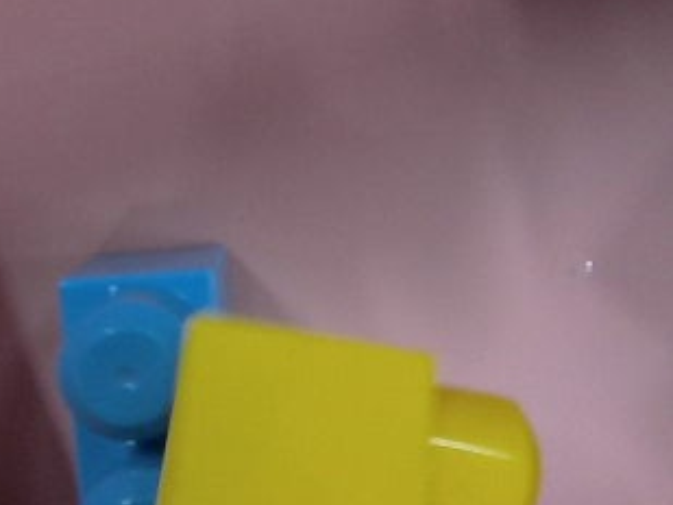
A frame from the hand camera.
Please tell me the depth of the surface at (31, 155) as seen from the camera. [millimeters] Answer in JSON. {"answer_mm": 230}
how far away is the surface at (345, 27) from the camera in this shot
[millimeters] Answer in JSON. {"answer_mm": 232}
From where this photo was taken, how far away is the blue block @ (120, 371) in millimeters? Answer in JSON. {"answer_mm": 182}
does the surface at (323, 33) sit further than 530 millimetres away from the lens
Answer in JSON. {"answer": false}
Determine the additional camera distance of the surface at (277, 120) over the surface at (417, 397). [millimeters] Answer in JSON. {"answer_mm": 86}
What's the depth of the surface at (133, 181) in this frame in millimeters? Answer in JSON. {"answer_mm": 233}
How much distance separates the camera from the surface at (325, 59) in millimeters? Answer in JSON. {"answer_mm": 233}
